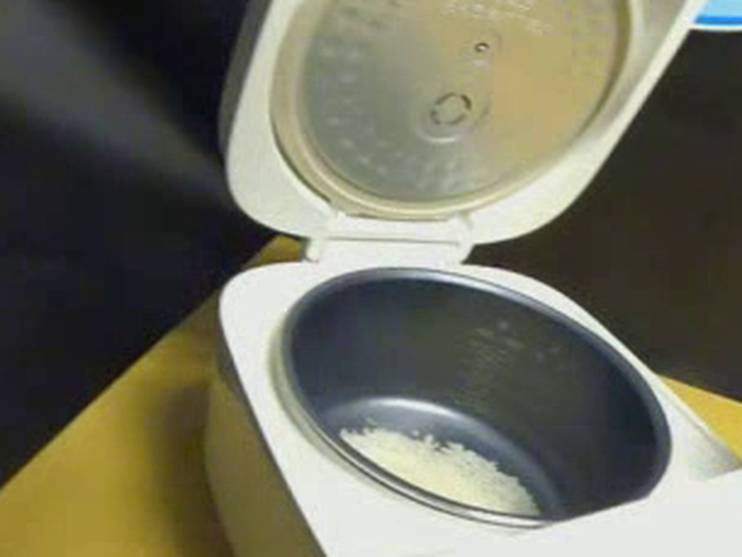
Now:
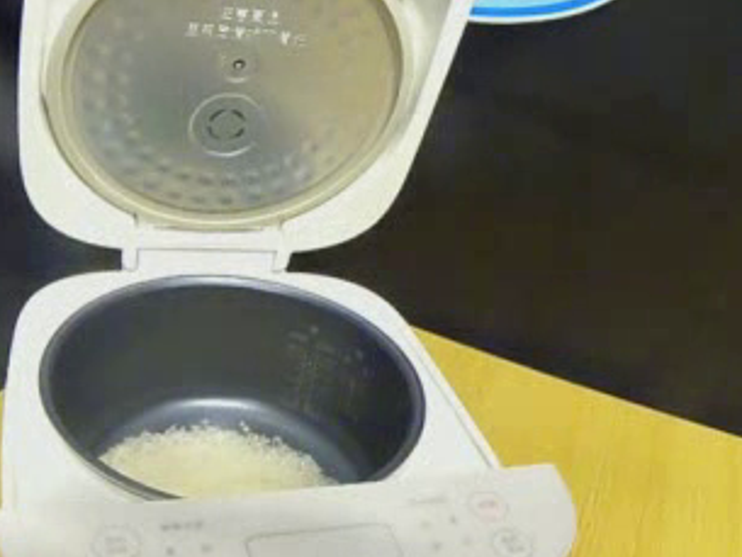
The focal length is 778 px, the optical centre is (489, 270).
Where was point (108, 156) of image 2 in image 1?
[325, 135]
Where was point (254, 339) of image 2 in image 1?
[435, 335]
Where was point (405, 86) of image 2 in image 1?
[618, 83]
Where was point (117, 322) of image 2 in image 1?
[318, 321]
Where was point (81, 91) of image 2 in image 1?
[318, 62]
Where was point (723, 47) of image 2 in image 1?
out of view
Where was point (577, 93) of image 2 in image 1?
out of view
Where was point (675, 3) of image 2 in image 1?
out of view
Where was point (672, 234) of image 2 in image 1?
out of view
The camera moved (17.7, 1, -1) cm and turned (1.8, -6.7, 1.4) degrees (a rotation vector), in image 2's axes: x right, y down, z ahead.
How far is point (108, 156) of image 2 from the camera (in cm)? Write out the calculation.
Same point in image 1: (325, 135)
Lens distortion: too large to triangulate
Depth ≈ 40.4 cm
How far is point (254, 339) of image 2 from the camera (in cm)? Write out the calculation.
Same point in image 1: (435, 335)
Lens distortion: too large to triangulate
Depth ≈ 48.8 cm
